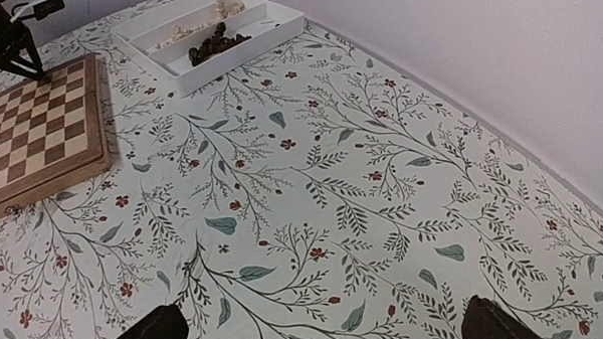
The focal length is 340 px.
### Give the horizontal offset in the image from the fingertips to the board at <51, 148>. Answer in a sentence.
The side-to-side move that centers the gripper on the board at <51, 148> is 33.4 cm to the left.

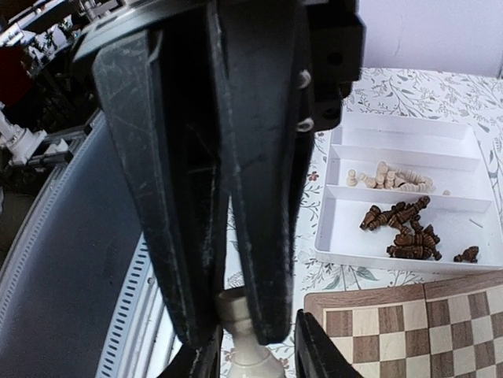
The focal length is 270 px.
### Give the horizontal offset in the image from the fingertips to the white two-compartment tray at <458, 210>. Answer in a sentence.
The side-to-side move that centers the gripper on the white two-compartment tray at <458, 210> is 30.2 cm to the right.

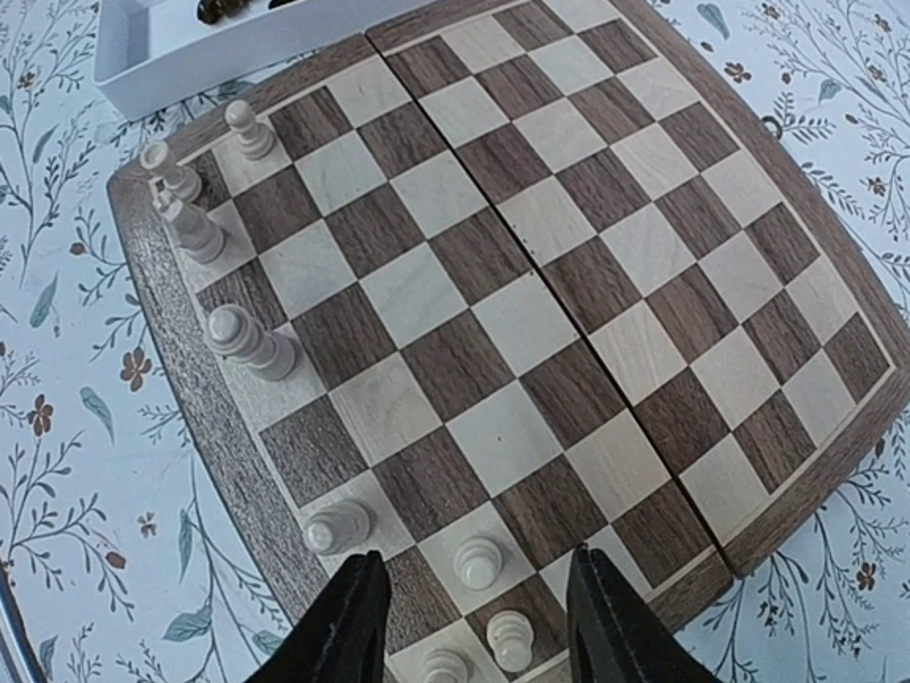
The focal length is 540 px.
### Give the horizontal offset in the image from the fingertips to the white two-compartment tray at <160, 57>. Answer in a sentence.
The side-to-side move that centers the gripper on the white two-compartment tray at <160, 57> is 15.1 cm to the left.

